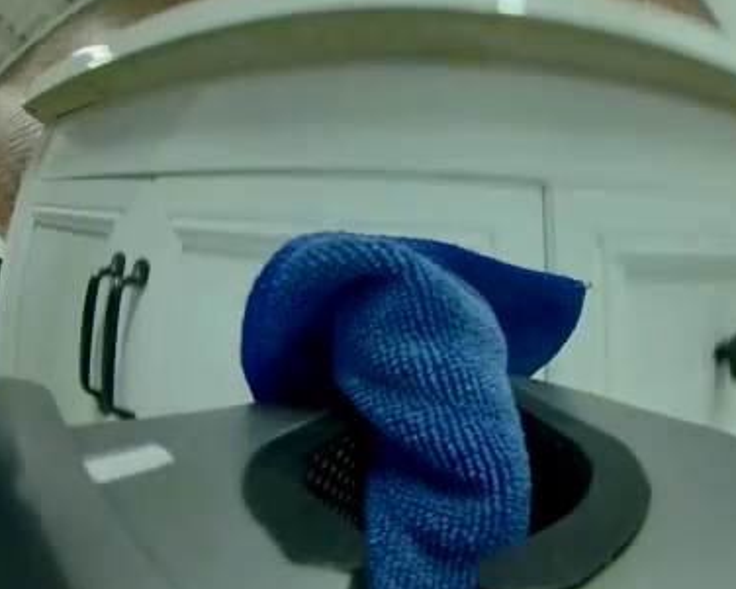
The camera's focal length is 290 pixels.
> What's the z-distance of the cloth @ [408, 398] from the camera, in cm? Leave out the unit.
6.6
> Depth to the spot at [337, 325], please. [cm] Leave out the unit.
7.8
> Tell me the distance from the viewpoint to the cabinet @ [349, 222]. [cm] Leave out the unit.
17.1
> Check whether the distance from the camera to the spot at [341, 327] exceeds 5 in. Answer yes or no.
No
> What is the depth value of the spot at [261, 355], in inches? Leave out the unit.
3.2
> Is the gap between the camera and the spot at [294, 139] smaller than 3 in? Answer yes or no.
No
